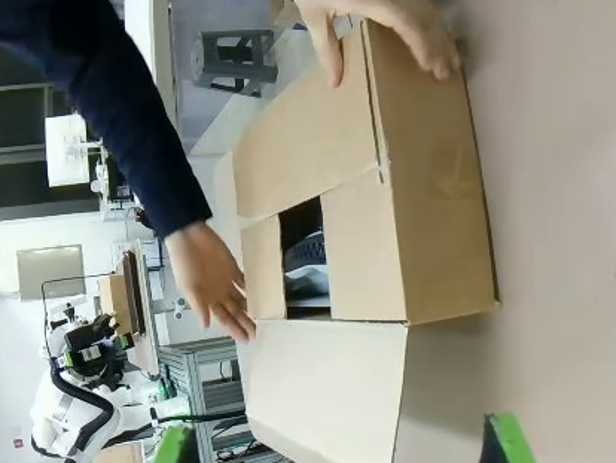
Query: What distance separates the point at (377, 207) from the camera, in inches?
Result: Maybe 16.3 inches.
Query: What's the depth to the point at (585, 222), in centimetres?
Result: 35.9 centimetres.
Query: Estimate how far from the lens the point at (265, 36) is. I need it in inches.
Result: Roughly 112.3 inches.
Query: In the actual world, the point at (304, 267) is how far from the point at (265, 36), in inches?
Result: They're about 99.9 inches apart.
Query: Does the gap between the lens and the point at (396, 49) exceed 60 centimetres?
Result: no
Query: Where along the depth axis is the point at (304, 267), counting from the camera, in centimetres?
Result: Somewhere near 59.1 centimetres.
